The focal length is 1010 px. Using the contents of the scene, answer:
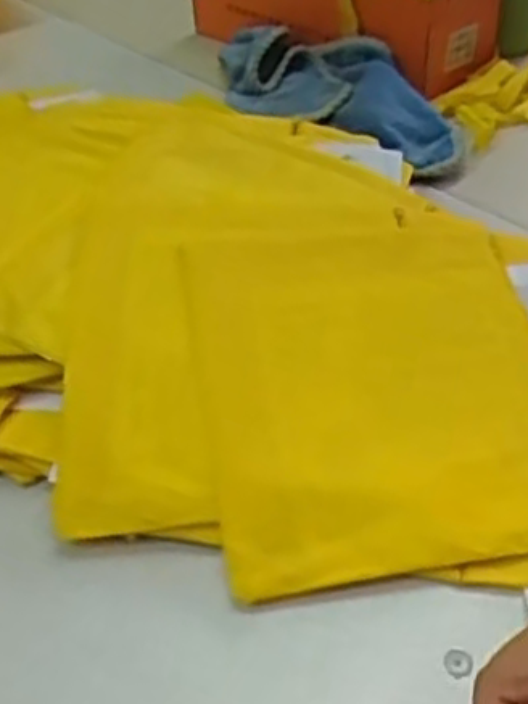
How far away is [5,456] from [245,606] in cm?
17.4

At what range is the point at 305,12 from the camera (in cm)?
99.3

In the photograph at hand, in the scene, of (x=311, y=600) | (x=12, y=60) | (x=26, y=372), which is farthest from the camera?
(x=12, y=60)

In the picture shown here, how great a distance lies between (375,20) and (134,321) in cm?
43.9

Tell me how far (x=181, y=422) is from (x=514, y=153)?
466 mm

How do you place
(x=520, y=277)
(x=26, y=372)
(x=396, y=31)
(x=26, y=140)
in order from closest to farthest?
(x=26, y=372)
(x=520, y=277)
(x=26, y=140)
(x=396, y=31)

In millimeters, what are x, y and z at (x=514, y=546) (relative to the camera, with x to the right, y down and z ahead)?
(139, 107, 563)

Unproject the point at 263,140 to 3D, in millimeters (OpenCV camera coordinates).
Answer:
(-1, -171, 810)

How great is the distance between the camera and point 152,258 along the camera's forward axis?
69.4 centimetres

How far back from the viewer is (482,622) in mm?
548

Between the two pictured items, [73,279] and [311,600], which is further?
[73,279]

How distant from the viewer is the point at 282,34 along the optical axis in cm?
97.7

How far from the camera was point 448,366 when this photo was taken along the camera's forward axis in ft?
2.165

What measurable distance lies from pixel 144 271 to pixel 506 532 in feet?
0.956

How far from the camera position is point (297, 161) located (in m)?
0.784

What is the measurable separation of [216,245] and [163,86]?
40.6cm

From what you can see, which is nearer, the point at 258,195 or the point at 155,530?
the point at 155,530

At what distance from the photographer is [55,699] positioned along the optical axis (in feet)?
1.716

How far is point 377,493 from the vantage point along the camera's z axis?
0.582 m

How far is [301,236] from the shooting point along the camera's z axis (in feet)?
2.368

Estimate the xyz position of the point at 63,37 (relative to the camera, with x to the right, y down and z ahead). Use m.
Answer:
(-0.211, -0.330, 1.051)

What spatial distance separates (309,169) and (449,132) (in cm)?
19.2
